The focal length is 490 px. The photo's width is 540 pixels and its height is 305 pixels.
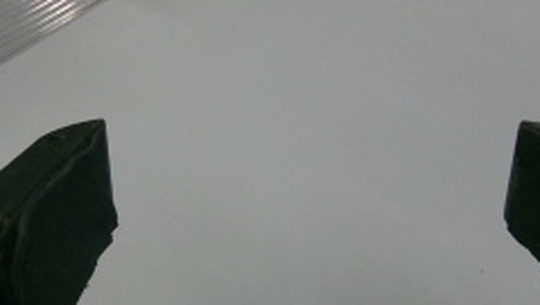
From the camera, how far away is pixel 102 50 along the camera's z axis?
0.337 meters

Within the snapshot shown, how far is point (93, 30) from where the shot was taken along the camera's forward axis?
35.4cm

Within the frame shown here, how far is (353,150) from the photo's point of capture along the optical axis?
0.857 ft

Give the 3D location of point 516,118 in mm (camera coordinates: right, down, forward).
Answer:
(134, -19, 266)

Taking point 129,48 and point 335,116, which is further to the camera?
point 129,48

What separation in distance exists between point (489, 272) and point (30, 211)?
194 mm

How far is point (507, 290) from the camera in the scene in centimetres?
20.6

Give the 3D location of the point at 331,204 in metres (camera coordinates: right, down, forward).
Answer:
(0.029, 0.025, 0.240)

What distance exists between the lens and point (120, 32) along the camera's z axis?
350mm

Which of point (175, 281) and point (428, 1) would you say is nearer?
point (175, 281)

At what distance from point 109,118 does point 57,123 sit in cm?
3.2

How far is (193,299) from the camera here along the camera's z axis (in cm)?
21.4

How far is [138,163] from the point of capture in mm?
266

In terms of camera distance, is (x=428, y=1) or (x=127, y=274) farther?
(x=428, y=1)

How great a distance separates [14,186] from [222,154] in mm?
193

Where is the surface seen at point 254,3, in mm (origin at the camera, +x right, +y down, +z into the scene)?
(-12, -113, 363)

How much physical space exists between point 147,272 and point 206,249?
0.028 metres

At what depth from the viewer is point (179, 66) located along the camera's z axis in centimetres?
31.9

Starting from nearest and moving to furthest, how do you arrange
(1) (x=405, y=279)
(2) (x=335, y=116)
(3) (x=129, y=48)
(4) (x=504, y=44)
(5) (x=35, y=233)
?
(5) (x=35, y=233) < (1) (x=405, y=279) < (2) (x=335, y=116) < (4) (x=504, y=44) < (3) (x=129, y=48)

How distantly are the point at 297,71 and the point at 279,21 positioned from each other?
57mm

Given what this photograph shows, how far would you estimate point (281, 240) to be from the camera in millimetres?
229

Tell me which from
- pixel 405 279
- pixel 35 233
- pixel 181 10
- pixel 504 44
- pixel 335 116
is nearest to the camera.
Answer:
pixel 35 233

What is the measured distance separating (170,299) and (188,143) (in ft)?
0.296
